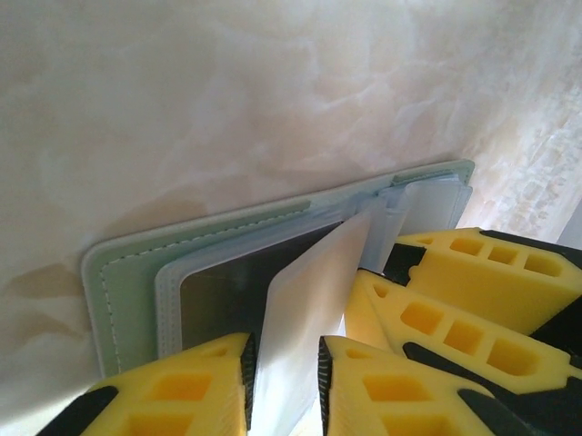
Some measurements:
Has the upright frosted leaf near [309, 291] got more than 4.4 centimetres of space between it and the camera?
yes
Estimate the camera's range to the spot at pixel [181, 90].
6.7 centimetres
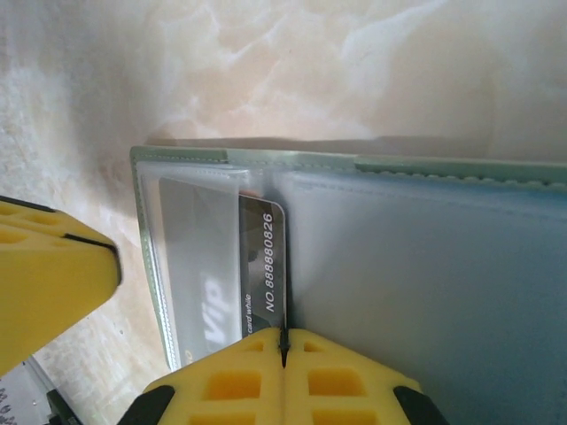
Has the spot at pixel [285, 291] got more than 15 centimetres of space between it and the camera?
no
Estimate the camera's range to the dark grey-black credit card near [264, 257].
9.8 centimetres
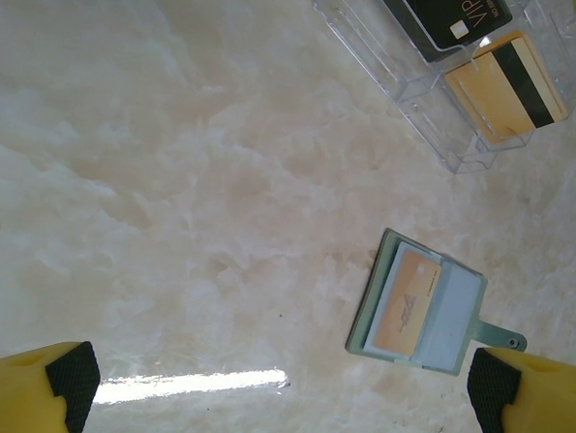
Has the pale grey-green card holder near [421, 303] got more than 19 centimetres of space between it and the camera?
yes
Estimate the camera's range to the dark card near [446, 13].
25.2 centimetres
